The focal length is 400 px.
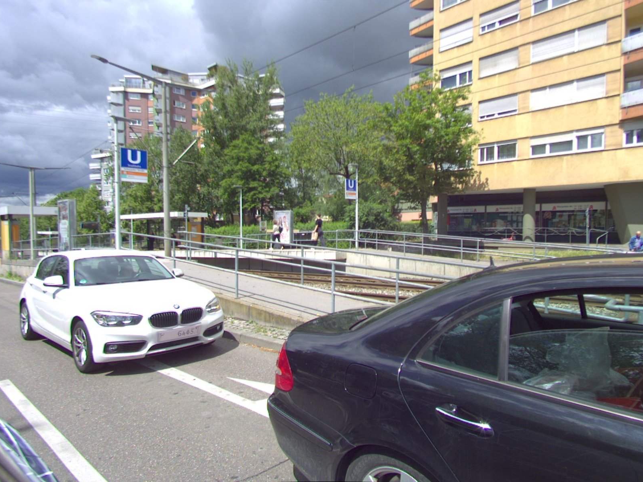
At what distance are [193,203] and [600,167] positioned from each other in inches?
1939

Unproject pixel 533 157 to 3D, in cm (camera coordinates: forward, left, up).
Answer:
(2390, -1278, 489)

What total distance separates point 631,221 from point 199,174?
45202mm

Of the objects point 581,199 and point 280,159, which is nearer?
point 581,199

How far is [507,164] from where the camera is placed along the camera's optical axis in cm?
2498

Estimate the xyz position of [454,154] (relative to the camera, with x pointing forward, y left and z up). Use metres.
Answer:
(22.48, -7.49, 4.78)

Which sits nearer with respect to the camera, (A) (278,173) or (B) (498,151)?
(B) (498,151)

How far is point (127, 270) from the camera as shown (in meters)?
6.70

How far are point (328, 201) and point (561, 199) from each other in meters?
35.5

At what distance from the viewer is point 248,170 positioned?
49.9 meters

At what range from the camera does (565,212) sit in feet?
87.3

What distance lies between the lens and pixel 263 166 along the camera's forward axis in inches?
2044

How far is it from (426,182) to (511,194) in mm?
8595

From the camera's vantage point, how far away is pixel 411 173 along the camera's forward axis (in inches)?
994

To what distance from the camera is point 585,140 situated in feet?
72.9

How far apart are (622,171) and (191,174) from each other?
4581cm

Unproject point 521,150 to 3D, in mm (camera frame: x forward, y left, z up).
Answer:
(24422, -12321, 5417)

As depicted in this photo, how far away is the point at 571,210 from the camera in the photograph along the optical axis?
26279mm

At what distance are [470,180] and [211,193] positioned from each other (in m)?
34.5

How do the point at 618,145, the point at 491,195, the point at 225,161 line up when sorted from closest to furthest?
the point at 618,145 < the point at 491,195 < the point at 225,161

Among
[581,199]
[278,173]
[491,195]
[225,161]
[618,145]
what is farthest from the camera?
[225,161]

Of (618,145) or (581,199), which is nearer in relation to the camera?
(618,145)

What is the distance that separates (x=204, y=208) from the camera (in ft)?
177
